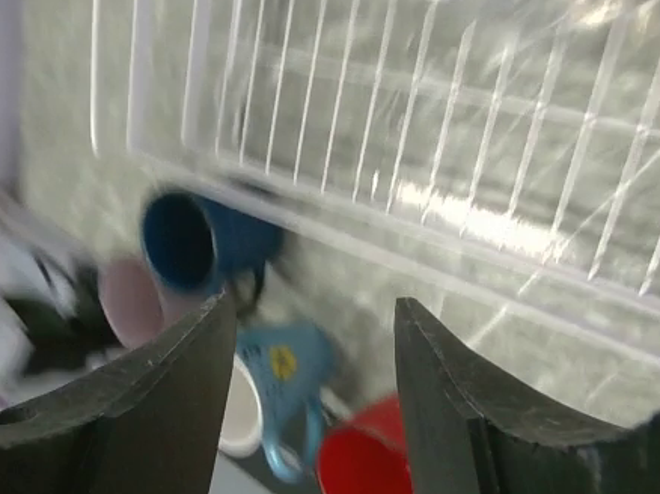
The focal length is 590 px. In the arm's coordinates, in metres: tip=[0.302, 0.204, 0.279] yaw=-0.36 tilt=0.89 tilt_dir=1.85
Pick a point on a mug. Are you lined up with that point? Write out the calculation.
Mug: pixel (282, 363)
Going straight down, the gripper lands at: (591, 196)
Offset right in the picture ≈ -0.185 m
Offset up in the picture ≈ -0.130 m
Picture right, in the arm's axes = (cos(yaw), sin(yaw)) = (cos(-0.36), sin(-0.36)) = (0.936, -0.352)
Picture up, in the arm's axes = (-sin(yaw), cos(yaw)) = (0.352, 0.936)
Move = offset right * picture right + offset up * picture up = -0.185 * (0.936, -0.352) + (-0.130) * (0.352, 0.936) = (-0.219, -0.057) m
Goal = tip + move = (0.302, 0.204) + (-0.219, -0.057) = (0.083, 0.147) m
Length of the move = sqrt((-0.219)^2 + (-0.057)^2) = 0.226 m
Lined up (within 0.02 m)? 0.226 >= 0.02, so no
